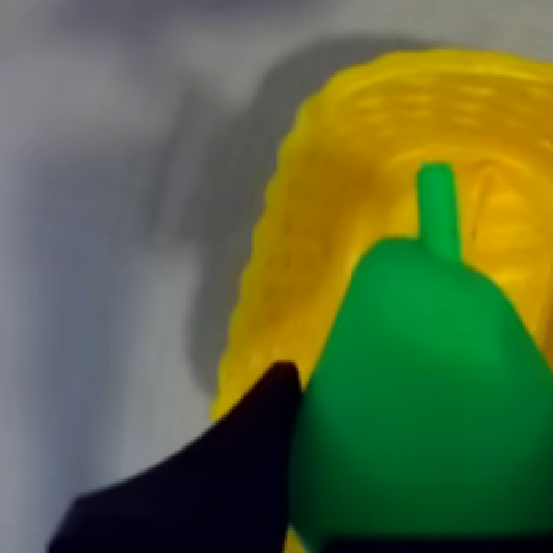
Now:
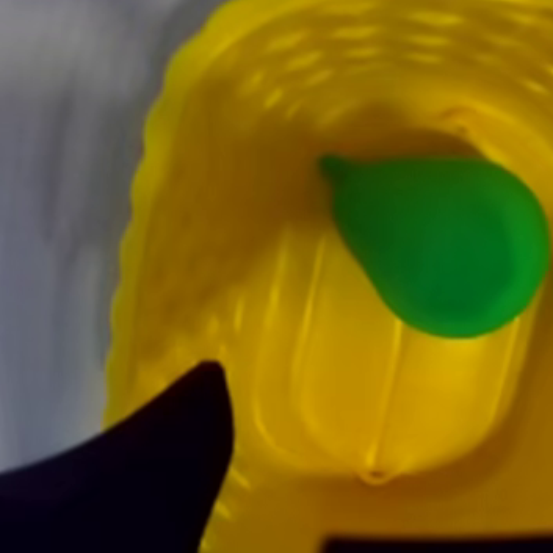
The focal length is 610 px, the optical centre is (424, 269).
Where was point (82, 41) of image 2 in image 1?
[186, 91]
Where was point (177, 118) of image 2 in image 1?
[302, 147]
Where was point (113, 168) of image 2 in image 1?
[209, 195]
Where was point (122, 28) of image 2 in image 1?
[222, 84]
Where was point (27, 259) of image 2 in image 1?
[127, 265]
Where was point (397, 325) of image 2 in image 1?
hidden
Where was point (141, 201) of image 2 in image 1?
[273, 202]
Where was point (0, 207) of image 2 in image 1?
[106, 221]
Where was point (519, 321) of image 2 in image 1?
[533, 332]
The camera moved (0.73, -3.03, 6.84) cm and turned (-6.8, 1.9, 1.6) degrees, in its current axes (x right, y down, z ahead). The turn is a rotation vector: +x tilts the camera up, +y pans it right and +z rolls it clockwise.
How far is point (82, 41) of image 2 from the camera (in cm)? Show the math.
Match in image 1: (186, 91)
Lens distortion: too large to triangulate
Depth: about 23.3 cm
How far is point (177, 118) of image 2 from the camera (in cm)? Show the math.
Match in image 1: (302, 147)
Lens distortion: too large to triangulate
Depth: about 13.4 cm
